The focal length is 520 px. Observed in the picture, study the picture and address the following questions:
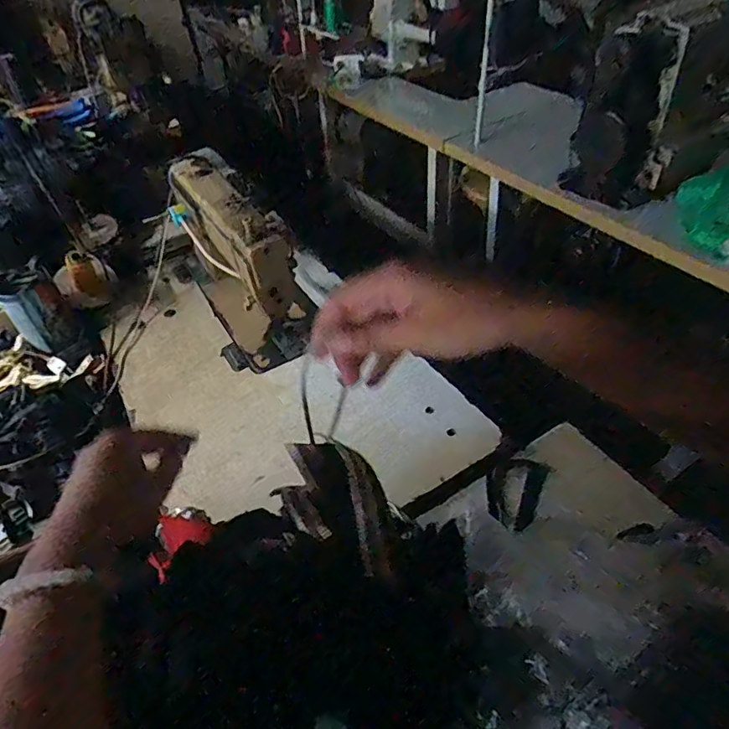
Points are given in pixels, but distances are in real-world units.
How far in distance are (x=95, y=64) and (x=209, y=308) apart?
1.314 metres

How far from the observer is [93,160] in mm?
1279

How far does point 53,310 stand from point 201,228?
32.9cm

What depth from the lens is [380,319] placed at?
30.7 cm

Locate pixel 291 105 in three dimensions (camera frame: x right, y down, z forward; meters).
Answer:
(-0.352, -1.240, 2.504)

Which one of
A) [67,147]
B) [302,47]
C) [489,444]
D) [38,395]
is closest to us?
[489,444]

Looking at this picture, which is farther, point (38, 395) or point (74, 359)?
point (74, 359)

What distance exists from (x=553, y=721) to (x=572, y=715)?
0.014 metres

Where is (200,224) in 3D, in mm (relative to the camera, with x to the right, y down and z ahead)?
(-331, -282, 1053)

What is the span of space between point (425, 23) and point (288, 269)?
181.8 centimetres

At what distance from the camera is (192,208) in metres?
1.048

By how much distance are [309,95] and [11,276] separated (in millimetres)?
1769

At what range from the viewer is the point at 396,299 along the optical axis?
0.298 metres

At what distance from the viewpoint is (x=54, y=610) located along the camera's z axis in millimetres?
253

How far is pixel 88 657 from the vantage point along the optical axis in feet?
0.854

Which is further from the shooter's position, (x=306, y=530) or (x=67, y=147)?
(x=67, y=147)

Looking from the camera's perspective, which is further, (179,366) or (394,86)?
(394,86)

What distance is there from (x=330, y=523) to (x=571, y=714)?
0.698ft

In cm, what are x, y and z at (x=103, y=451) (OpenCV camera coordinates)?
(-17.1, 5.7, 34.2)

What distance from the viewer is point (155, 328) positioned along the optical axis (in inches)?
42.65

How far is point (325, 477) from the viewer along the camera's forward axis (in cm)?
36.2

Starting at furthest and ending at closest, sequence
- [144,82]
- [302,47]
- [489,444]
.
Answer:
[302,47] → [144,82] → [489,444]

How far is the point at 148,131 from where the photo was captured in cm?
189.7
